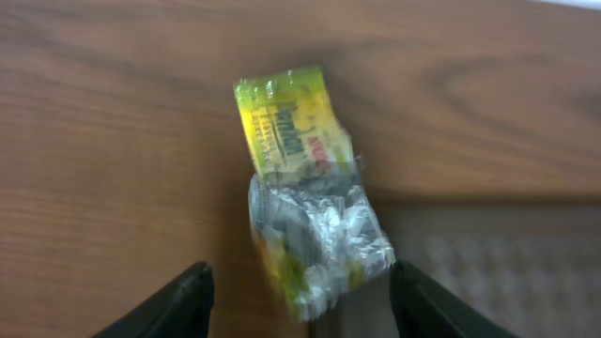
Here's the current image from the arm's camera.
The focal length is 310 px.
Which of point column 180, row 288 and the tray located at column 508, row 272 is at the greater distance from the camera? The tray located at column 508, row 272.
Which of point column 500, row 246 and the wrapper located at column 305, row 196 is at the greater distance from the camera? Point column 500, row 246.
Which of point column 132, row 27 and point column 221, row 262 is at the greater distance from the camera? Point column 132, row 27.
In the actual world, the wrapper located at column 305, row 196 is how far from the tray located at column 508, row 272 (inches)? 4.8 inches.
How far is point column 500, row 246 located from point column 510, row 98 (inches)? 4.3 inches.
